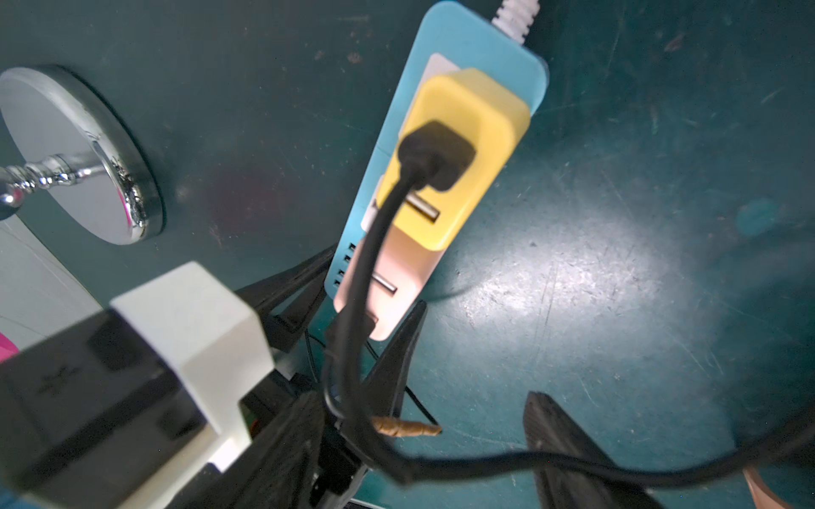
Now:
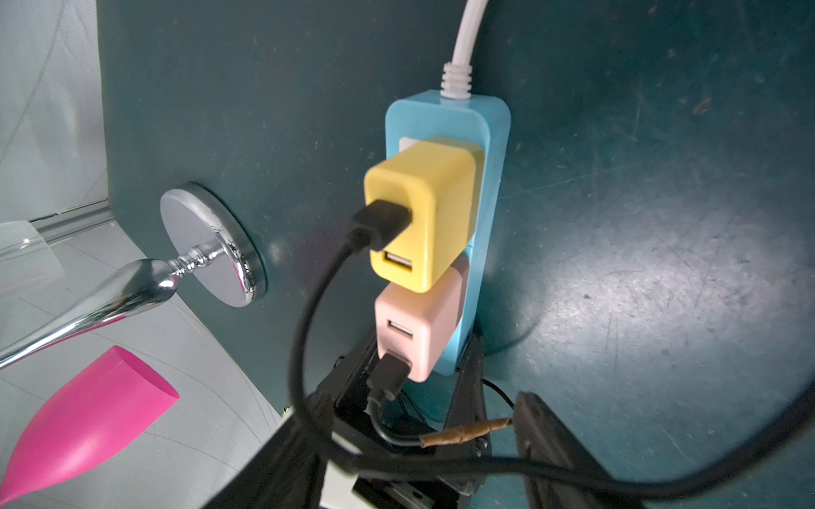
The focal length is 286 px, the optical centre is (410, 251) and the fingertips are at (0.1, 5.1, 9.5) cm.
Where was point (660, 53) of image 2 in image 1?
out of view
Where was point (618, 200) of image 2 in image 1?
[580, 139]
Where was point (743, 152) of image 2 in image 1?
[698, 98]
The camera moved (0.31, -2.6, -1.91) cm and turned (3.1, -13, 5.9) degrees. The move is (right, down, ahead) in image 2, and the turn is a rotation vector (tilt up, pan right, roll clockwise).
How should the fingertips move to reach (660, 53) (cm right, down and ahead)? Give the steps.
Match in image 1: out of view, so can't triangulate
Depth by eye ≈ 9.9 cm
Right of the camera ≈ 8.7 cm
Down from the camera ≈ -6.4 cm
Offset = (right, down, depth) − fingertips = (8.7, -6.4, 9.9) − (0.1, 5.1, 9.5) = (8.6, -11.5, 0.4) cm
Between the fingers? no
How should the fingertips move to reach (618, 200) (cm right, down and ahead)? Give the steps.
Match in image 1: (580, 139)
Lens distortion: small
With the camera's turn undone = (580, 139) rotated by (-3.1, 13, -5.9) degrees = (663, 115)
Disparity in y = 115 − 200 = -85 px
Pixels from centre = 115 − 251 = -136 px
Depth = (focal length × move down − pixels from centre × move ahead) ÷ disparity = (286 × (-2.6) − (-136) × (-1.91)) ÷ (-85) = (-743.6 − 259.76) ÷ (-85) = -1003.36 ÷ (-85) = 11.8 cm
Right of the camera = (x − centre x) × depth ÷ focal length = (618 − 410) × 11.8 ÷ 286 = 8.6 cm
Down from the camera = (y − centre y) × depth ÷ focal length = (200 − 251) × 11.8 ÷ 286 = -2.1 cm
Offset = (right, down, depth) − fingertips = (8.6, -2.1, 11.8) − (0.1, 5.1, 9.5) = (8.5, -7.2, 2.3) cm
Between the fingers? no
